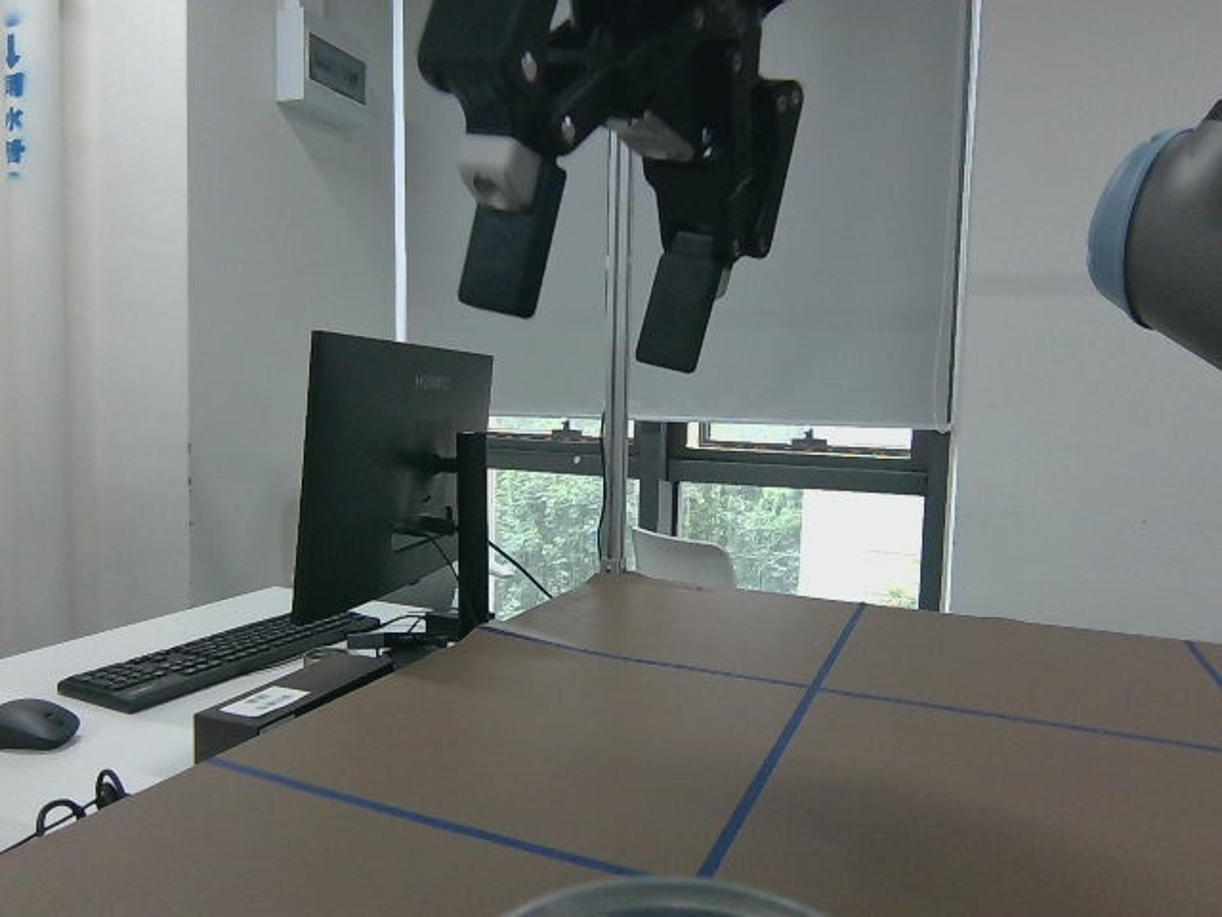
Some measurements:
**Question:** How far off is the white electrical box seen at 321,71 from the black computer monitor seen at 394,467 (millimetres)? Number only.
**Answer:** 1832

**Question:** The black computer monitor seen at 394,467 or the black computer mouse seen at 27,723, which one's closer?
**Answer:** black computer mouse

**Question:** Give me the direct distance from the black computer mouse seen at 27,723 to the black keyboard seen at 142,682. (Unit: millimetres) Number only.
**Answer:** 133

